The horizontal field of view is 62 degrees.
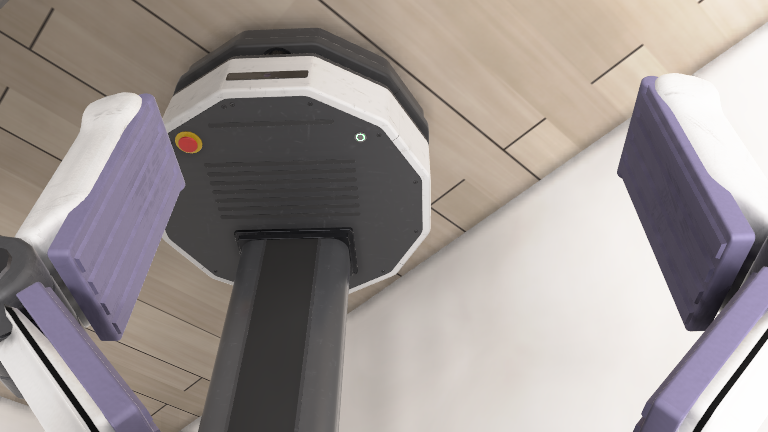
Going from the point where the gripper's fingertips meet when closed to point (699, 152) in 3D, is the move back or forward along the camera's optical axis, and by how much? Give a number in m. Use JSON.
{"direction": "back", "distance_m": 0.029}

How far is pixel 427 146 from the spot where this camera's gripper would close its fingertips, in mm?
1111

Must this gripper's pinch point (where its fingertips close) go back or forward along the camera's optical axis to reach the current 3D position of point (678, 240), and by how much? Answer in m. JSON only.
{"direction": "back", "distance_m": 0.025}

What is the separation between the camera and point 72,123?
1417 millimetres

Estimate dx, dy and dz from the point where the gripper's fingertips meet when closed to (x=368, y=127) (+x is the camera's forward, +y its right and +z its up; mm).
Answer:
(966, -29, 135)

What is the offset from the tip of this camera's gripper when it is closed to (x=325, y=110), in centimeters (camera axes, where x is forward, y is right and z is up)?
(94.3, -10.2, 16.1)

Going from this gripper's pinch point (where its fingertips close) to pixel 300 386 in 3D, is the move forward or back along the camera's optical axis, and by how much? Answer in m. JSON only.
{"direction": "forward", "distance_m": 0.891}

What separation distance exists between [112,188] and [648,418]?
91 mm

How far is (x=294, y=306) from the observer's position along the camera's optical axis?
1.146m

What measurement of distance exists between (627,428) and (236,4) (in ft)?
3.358

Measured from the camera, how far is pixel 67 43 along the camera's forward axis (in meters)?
1.279

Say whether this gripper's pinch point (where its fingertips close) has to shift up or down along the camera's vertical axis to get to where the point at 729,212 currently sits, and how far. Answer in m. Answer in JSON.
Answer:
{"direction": "down", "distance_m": 0.018}

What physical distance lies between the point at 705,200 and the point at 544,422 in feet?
3.754

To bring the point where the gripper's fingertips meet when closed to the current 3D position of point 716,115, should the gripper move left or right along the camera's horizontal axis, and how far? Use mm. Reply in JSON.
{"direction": "right", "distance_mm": 57}

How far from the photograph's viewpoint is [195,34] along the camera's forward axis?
1261 mm

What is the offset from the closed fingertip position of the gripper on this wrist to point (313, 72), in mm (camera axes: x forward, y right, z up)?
(951, -123, 227)

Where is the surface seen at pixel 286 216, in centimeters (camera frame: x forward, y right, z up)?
(125.1, -19.2, -0.1)

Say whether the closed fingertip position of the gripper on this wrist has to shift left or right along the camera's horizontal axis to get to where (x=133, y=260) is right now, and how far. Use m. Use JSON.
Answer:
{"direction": "left", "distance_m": 0.049}

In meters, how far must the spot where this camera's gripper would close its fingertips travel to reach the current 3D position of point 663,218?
0.055

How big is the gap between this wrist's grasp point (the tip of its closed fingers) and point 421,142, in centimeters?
108.7
